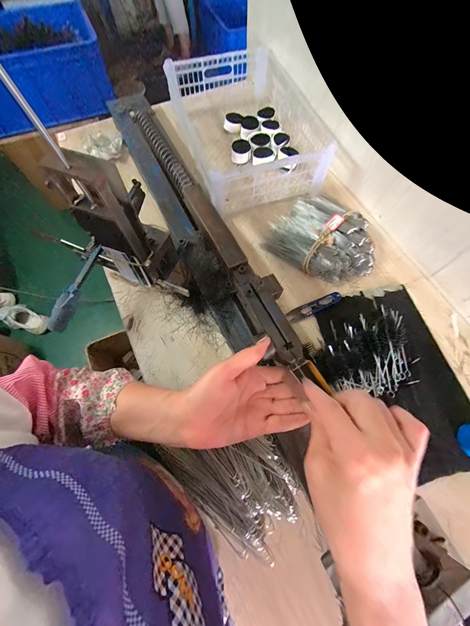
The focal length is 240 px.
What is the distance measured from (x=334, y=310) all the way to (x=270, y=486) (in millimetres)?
314

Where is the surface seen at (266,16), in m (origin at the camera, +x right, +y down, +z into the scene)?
(0.073, -0.688, 0.549)

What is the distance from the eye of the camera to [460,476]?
36.3cm

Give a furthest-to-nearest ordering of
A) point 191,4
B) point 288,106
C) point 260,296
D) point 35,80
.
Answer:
point 191,4, point 35,80, point 288,106, point 260,296

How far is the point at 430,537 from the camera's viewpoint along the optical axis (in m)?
0.26

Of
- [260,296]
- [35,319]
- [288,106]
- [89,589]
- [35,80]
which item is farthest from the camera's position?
[35,319]

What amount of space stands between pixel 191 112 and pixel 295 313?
60.0 centimetres

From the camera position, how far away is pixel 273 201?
549 millimetres

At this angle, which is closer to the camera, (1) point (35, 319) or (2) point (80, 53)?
(2) point (80, 53)

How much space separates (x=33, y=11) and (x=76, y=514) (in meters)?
1.38

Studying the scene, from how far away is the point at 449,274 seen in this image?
450 millimetres

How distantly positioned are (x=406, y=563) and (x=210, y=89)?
0.89 metres

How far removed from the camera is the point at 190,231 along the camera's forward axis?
460 millimetres

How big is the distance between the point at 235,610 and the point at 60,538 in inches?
12.94

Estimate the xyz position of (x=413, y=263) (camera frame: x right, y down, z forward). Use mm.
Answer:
(376, -104, 497)

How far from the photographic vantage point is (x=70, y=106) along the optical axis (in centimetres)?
94.5

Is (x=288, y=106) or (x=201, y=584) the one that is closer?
(x=201, y=584)

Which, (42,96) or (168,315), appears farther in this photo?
(42,96)

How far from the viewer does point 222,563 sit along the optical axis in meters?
0.33

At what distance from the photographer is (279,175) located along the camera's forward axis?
49.2 centimetres

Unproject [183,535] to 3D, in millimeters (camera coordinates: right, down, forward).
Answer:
(-51, 218, 231)

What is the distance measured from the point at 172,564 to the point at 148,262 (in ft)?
1.09

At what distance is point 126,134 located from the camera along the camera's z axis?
56.7cm
